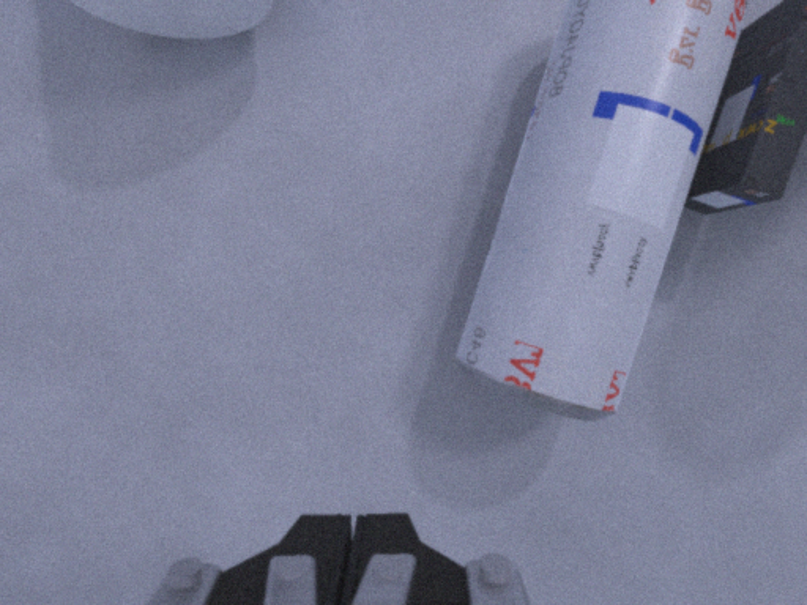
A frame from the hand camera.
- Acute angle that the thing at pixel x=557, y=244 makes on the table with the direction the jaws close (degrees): 72°
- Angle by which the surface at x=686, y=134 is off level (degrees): 29°
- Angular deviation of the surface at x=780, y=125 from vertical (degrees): 90°
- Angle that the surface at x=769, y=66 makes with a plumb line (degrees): 0°
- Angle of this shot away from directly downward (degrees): 3°
